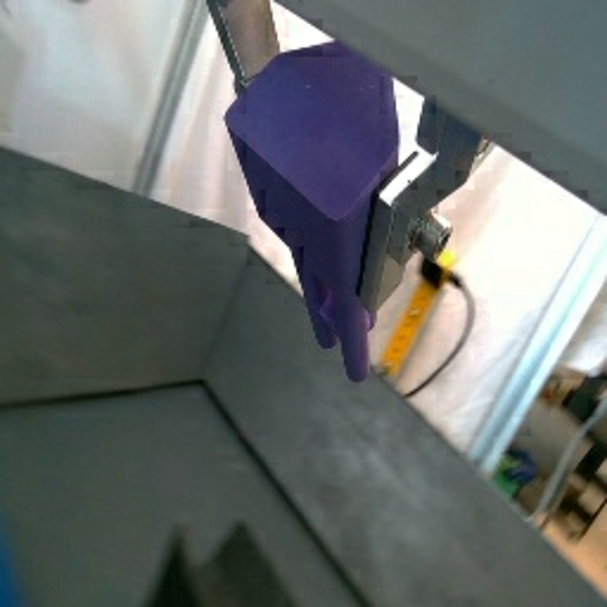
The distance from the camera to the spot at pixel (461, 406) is 608 millimeters.
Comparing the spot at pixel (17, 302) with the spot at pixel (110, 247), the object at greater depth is the spot at pixel (110, 247).
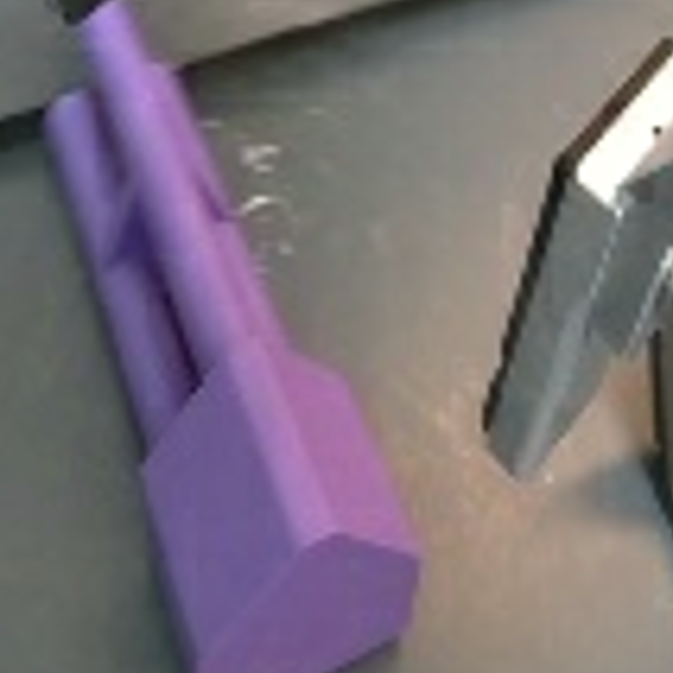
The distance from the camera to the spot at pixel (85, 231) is 276 millimeters.
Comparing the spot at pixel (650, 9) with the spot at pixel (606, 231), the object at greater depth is the spot at pixel (650, 9).
